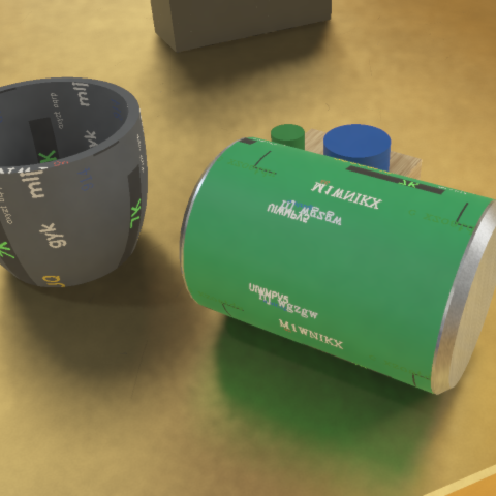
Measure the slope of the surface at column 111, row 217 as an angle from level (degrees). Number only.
82
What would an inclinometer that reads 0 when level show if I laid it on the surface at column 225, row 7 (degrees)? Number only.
90
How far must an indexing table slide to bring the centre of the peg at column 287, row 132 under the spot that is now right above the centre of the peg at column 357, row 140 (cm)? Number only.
3.8
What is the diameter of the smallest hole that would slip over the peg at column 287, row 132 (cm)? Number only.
1.6
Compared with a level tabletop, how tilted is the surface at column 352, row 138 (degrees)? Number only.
0
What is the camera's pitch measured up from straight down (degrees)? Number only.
52
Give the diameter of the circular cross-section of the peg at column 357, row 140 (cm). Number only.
3.5
